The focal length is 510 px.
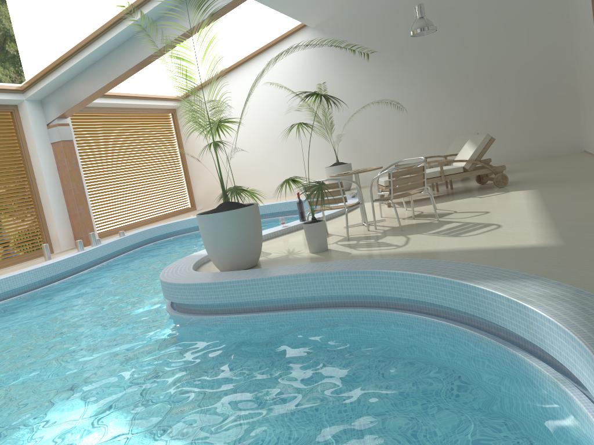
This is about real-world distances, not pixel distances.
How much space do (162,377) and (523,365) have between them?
2.28 m

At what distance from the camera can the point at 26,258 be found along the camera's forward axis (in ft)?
32.3

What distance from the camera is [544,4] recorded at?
1112cm

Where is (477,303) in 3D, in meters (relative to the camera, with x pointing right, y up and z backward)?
(1.12, -0.50, -3.19)

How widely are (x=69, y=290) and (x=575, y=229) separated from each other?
21.5 feet

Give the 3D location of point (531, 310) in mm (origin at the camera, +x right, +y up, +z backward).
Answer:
(1208, -454, -2656)

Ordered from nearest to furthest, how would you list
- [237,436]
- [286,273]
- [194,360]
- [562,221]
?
[237,436] < [194,360] < [286,273] < [562,221]

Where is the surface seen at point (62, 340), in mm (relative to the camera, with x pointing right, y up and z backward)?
(-2225, -1122, -4890)

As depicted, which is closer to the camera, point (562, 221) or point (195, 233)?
point (562, 221)

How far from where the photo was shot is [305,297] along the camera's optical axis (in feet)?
14.7

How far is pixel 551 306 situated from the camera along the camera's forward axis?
261 cm

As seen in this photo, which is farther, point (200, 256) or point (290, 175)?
point (290, 175)

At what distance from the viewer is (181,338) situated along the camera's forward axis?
4283 mm

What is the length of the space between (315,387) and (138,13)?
781 cm

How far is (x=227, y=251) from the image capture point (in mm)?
5155

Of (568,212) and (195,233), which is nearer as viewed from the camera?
(568,212)

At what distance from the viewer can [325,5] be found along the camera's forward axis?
1184cm

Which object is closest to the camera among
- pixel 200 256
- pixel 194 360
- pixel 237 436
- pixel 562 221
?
pixel 237 436

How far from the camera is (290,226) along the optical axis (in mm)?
7358

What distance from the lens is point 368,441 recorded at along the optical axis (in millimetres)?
2318

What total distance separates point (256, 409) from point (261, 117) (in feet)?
39.0

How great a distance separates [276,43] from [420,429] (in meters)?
12.5

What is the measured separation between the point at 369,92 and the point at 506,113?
3269 mm
